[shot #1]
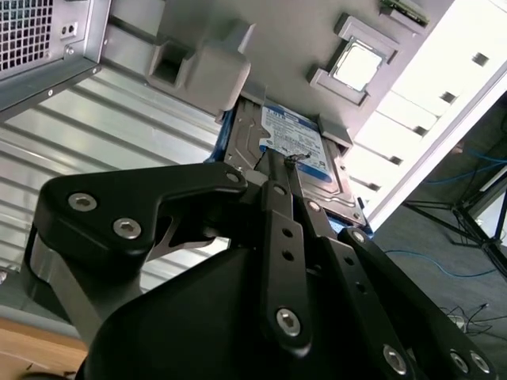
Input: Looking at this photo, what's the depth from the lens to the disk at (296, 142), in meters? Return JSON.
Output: {"result_m": 0.250}
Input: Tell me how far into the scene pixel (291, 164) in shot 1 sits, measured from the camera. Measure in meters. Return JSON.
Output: {"result_m": 0.152}
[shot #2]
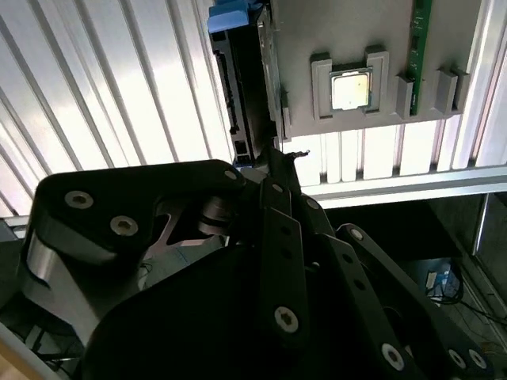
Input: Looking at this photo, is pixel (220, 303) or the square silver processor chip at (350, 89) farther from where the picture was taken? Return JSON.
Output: {"result": "square silver processor chip at (350, 89)"}
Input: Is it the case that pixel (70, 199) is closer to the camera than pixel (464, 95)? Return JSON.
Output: {"result": true}
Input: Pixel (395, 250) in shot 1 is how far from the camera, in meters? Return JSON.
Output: {"result_m": 1.487}
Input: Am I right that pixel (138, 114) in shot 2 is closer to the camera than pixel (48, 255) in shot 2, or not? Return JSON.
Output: {"result": false}
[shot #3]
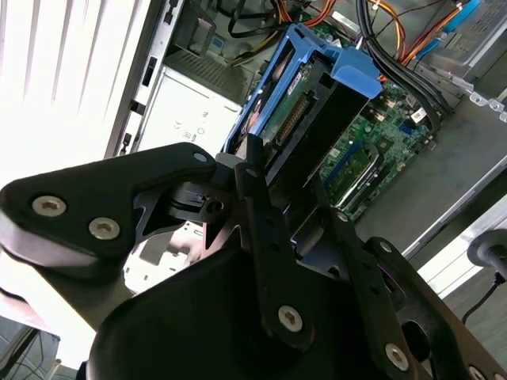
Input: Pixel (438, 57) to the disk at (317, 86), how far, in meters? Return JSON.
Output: {"result_m": 0.271}
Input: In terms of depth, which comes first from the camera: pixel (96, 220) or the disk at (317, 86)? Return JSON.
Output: {"result": "pixel (96, 220)"}
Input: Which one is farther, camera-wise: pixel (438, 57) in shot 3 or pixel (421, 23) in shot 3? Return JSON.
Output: {"result": "pixel (421, 23) in shot 3"}
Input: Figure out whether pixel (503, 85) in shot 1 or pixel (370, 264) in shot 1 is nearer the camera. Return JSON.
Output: {"result": "pixel (370, 264) in shot 1"}
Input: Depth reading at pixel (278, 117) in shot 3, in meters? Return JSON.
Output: {"result_m": 0.150}
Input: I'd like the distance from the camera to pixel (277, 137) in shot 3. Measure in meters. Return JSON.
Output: {"result_m": 0.142}
